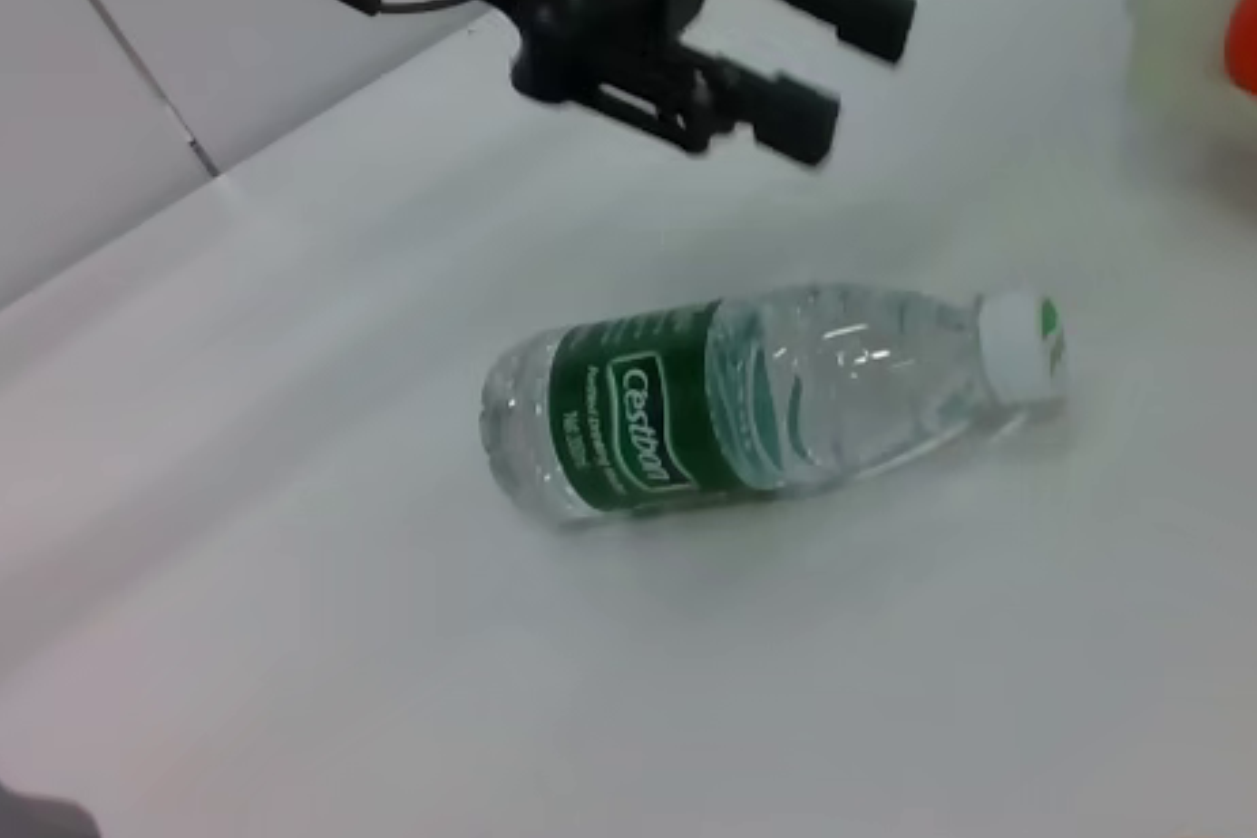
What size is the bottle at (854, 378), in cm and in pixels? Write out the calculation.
Real size ≈ 17.7 cm
Opposite edges: (486, 446), (1062, 340)
Size in the image = √((1062 - 486)² + (446 - 340)²) = 586 px
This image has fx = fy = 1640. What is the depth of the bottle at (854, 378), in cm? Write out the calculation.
Distance from the camera = focal length × real size / size in the image = 1640 × 17.7 / 586 = 49.5 cm
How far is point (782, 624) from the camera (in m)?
0.457
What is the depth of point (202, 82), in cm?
90.1
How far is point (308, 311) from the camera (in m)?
0.733
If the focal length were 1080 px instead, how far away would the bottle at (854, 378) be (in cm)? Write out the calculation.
Distance from the camera = focal length × real size / size in the image = 1080 × 17.7 / 586 = 32.6 cm
